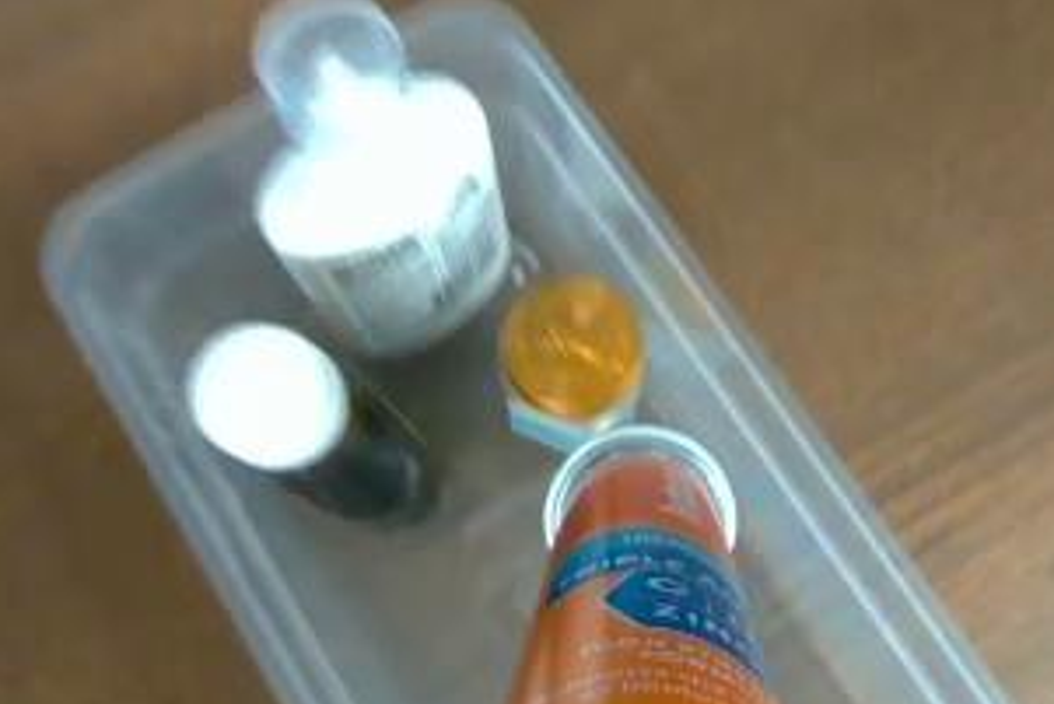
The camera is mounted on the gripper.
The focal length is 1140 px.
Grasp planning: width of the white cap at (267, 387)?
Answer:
A gripper closing on the white cap at (267, 387) needs an opening of about 3.4 centimeters.
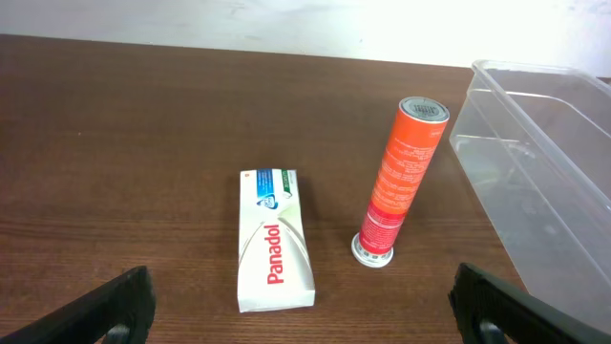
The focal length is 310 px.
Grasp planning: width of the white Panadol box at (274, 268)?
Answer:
A gripper closing on the white Panadol box at (274, 268) needs an opening of about 4.7 centimeters.
